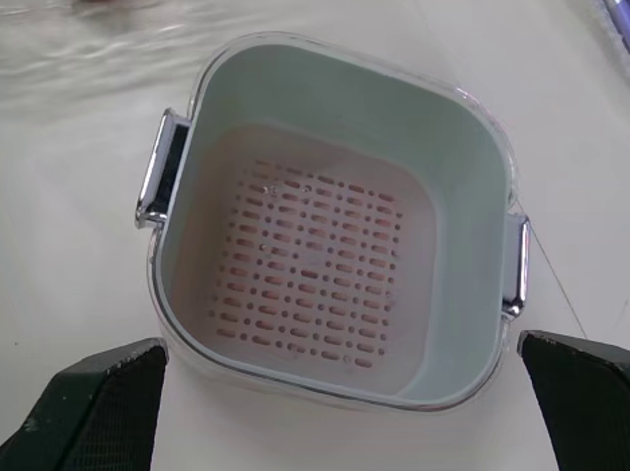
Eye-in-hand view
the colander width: 17 centimetres.
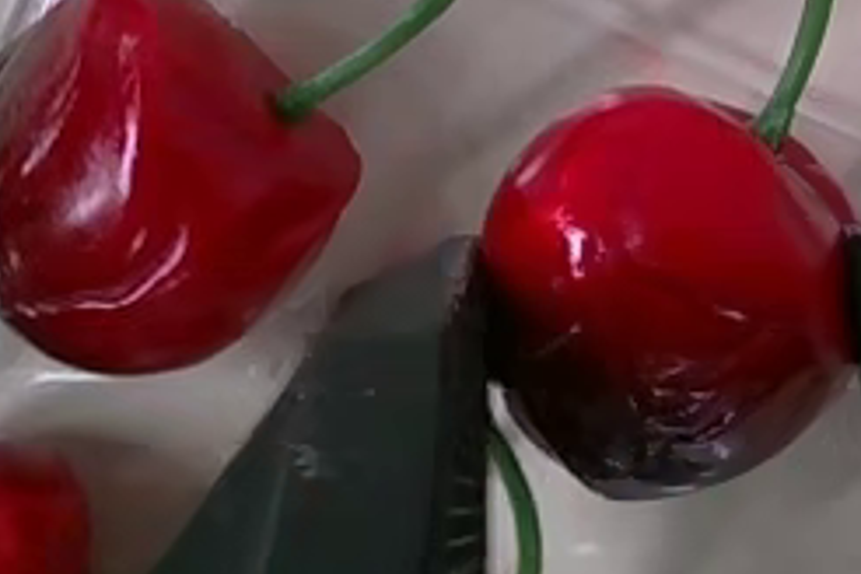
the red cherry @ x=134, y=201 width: 3 centimetres.
